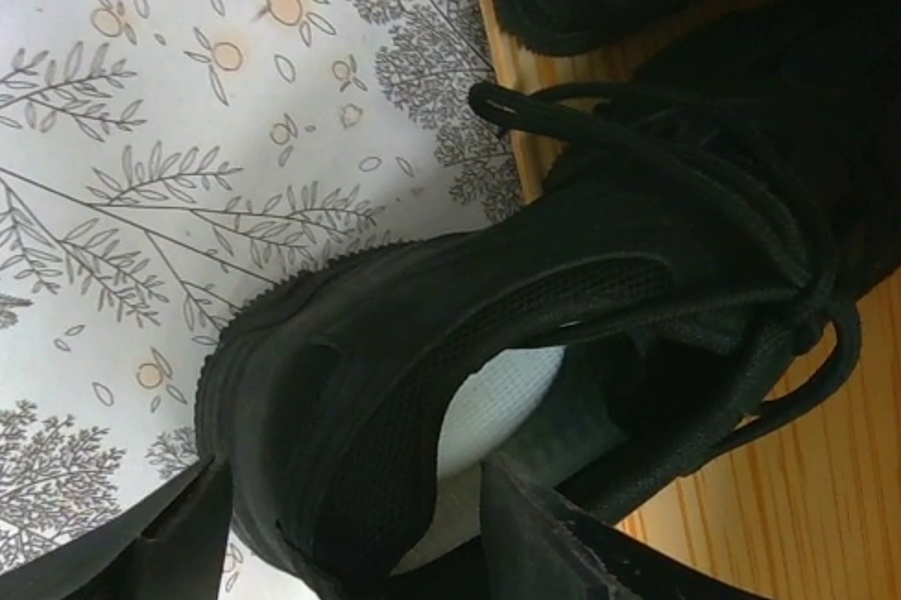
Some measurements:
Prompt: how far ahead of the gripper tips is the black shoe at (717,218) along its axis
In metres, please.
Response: ~0.039 metres

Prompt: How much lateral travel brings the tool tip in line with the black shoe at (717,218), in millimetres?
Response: right: 75 millimetres

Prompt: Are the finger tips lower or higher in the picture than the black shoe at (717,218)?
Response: lower

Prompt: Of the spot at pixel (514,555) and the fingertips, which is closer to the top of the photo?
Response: the fingertips

